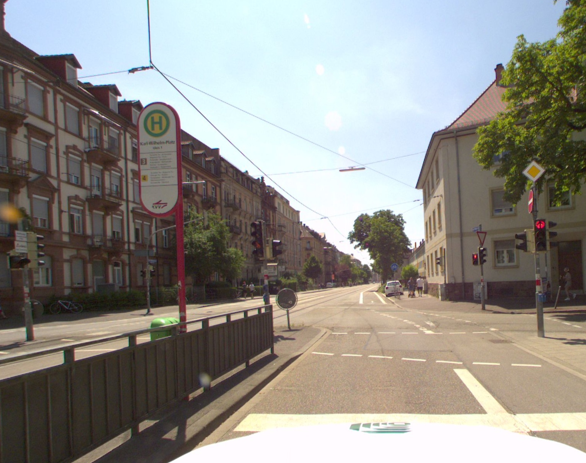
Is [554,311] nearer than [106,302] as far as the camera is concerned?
Yes

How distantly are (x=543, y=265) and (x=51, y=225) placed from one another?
3134 cm

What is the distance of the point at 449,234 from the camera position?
857 inches

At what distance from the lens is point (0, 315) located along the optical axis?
81.4 ft

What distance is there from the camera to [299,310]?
21227mm

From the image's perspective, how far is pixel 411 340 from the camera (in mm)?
8931

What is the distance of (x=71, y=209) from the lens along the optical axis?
3133 cm

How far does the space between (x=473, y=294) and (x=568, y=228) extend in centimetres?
624

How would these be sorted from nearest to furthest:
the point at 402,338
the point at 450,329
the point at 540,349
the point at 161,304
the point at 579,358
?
the point at 579,358 → the point at 540,349 → the point at 402,338 → the point at 450,329 → the point at 161,304

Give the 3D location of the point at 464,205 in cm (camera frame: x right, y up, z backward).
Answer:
(1046, 168, -2150)

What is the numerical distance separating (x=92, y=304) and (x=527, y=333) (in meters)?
28.0

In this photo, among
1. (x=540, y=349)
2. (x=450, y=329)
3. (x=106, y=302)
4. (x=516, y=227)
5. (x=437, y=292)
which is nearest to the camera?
(x=540, y=349)

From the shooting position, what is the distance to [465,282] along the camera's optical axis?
20895 millimetres

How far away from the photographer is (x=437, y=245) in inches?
991

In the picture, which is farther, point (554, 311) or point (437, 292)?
point (437, 292)

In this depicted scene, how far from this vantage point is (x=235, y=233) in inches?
2203

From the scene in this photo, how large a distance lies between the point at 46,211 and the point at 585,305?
32.5 meters

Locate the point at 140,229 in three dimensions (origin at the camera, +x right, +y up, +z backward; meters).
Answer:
(-13.18, -0.11, -38.17)

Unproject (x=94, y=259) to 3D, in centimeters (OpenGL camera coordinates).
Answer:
(-1465, -240, -3284)

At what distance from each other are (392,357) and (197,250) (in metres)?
32.3

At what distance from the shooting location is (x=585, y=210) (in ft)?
56.8

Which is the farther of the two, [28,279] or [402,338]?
[28,279]

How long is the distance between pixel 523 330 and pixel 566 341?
2.06 metres
